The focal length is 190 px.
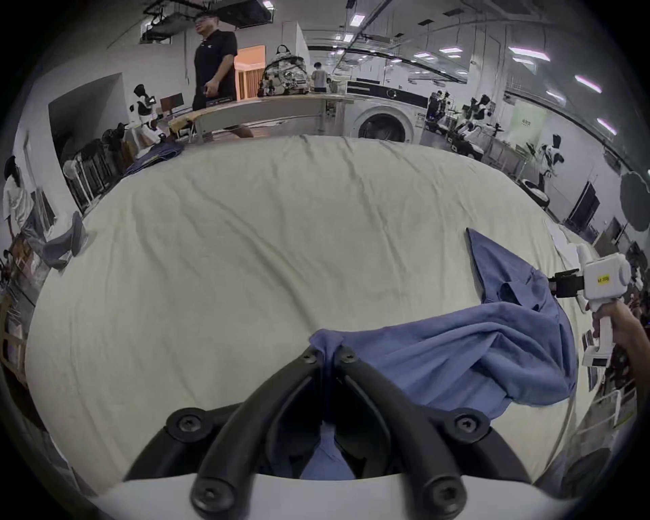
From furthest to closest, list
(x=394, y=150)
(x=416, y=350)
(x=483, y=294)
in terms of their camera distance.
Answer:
(x=394, y=150) > (x=483, y=294) > (x=416, y=350)

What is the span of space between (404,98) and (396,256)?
4.281 feet

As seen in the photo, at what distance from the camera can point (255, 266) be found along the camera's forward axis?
0.23 meters

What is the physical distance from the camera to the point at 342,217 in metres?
0.31

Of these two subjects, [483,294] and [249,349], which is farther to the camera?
[483,294]

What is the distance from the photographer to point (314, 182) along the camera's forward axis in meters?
0.38

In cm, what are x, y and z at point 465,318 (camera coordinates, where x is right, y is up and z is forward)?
(13.6, -5.6, 15.0)

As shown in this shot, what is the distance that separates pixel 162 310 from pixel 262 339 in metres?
0.14

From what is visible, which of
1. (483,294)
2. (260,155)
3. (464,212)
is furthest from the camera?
(260,155)

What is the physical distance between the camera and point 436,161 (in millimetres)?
575

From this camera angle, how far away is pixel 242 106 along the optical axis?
0.59m

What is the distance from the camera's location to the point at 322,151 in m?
0.52

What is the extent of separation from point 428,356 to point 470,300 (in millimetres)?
150

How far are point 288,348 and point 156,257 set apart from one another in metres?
0.25

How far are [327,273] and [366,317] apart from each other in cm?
7.1

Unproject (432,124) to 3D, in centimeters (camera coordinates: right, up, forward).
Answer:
(342.7, 437.0, 452.9)

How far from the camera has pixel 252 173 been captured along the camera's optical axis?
0.40 m

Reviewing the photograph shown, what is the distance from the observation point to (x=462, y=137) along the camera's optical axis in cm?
281.6

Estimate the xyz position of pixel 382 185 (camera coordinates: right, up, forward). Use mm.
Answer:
(125, 165, 391)

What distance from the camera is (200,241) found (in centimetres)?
25.2

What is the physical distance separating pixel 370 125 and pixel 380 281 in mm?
1307

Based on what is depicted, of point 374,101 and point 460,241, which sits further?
point 374,101

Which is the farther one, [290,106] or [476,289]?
[290,106]
